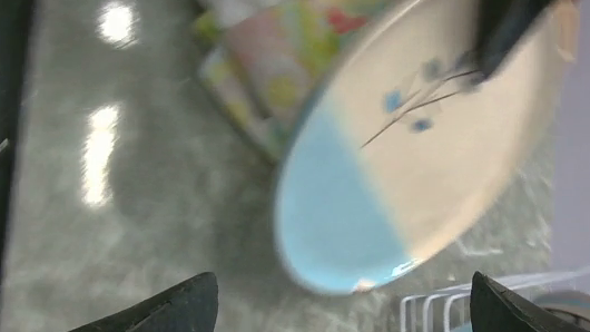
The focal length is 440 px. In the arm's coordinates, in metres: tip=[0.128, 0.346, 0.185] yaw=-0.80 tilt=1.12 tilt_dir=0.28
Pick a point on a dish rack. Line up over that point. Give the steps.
Dish rack: pixel (429, 315)
Spot straight below the gripper: (154, 266)
Offset right in the image ≈ 0.294 m
Offset up in the image ≈ -0.062 m
Image right, in the arm's axes = (cos(yaw), sin(yaw)) = (cos(-0.80), sin(-0.80)) = (0.697, -0.717)
Image up, in the arm's axes = (-sin(yaw), cos(yaw)) = (0.717, 0.697)
Move = offset right × image right + offset up × image up = 0.294 × (0.697, -0.717) + (-0.062) × (0.717, 0.697) = (0.160, -0.254) m
Target = tip + move = (0.128, 0.346) + (0.160, -0.254) = (0.288, 0.092) m
Distance to move = √(0.160² + (-0.254)²) = 0.300 m
Lined up to begin with (within 0.02 m)? 0.300 ≥ 0.02, so no
